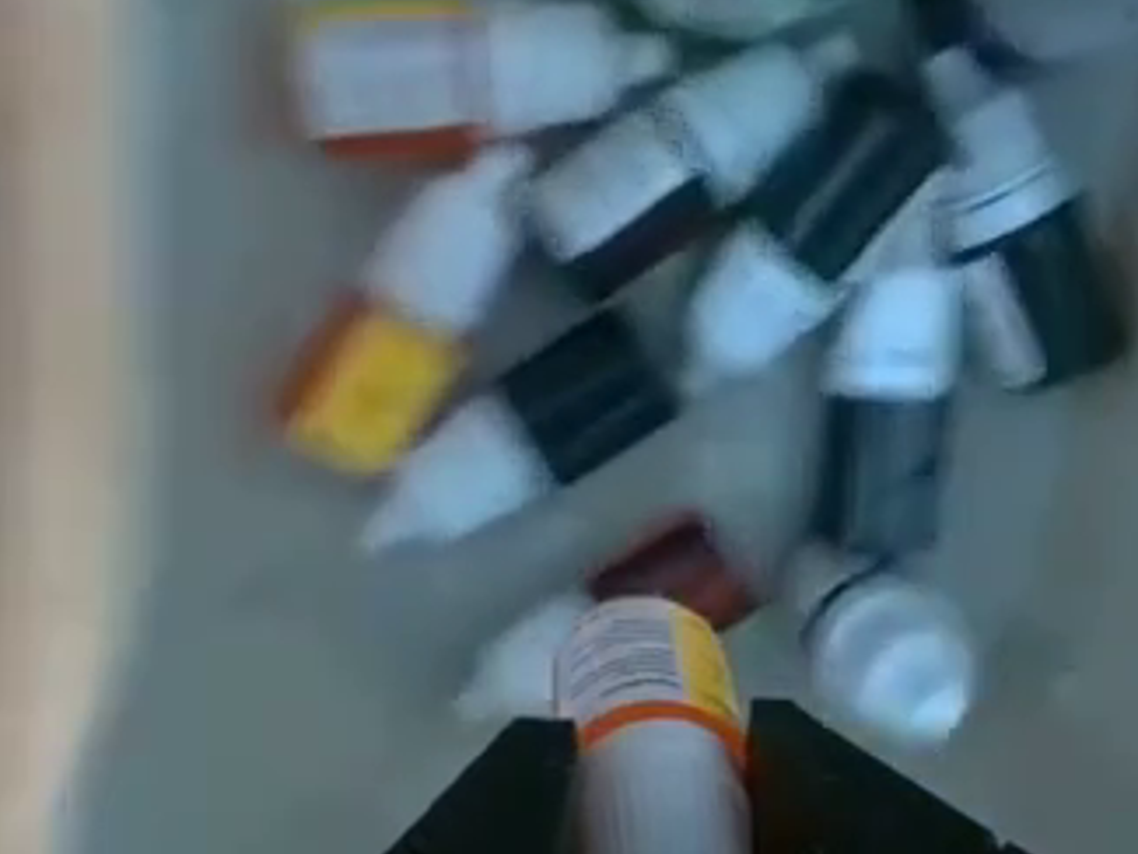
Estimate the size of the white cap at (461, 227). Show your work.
Actual size ≈ 2.6 cm
Edges: (411, 315), (509, 145)
Size in pixels = √((509 - 411)² + (315 - 145)²) = 196 px
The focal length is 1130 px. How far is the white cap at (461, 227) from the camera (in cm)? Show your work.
Distance from the camera = focal length × actual size / size in pixels = 1130 × 2.6 / 196 = 15.0 cm
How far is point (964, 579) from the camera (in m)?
0.189
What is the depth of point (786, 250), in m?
0.147
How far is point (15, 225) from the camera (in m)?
0.165
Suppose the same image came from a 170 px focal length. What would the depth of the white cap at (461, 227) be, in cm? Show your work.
Distance from the camera = focal length × actual size / size in pixels = 170 × 2.6 / 196 = 2.3 cm
